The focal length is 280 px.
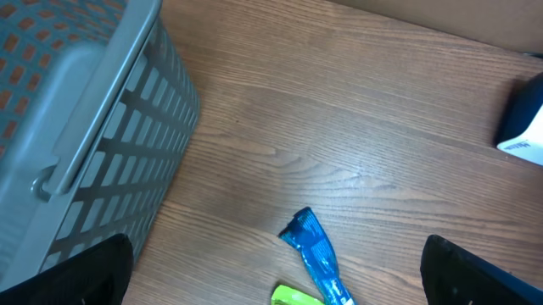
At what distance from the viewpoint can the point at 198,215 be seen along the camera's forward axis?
41.4 cm

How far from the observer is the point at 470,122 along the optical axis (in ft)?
1.38

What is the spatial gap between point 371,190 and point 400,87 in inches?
6.59

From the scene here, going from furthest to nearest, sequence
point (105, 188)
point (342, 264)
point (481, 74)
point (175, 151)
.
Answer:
point (481, 74), point (342, 264), point (175, 151), point (105, 188)

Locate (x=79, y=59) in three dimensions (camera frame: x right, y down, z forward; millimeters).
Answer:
(-300, -145, 421)

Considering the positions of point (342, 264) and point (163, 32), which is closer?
point (163, 32)

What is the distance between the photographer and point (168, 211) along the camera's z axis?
0.41 m

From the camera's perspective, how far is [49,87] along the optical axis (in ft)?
1.36

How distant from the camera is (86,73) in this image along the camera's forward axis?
42.0cm

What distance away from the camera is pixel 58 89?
41.8 centimetres

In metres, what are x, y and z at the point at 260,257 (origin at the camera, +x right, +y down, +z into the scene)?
(-0.019, 0.153, 0.406)

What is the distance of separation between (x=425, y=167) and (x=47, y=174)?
0.57 meters

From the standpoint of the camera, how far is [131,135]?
23.2cm

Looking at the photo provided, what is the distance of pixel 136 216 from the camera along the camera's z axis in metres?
0.31

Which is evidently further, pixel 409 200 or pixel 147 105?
pixel 409 200

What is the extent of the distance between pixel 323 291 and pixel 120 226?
0.26 m

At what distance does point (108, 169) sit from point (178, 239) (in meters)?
0.23

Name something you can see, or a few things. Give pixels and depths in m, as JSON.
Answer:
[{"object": "grey basket", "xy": [86, 127], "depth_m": 0.149}]
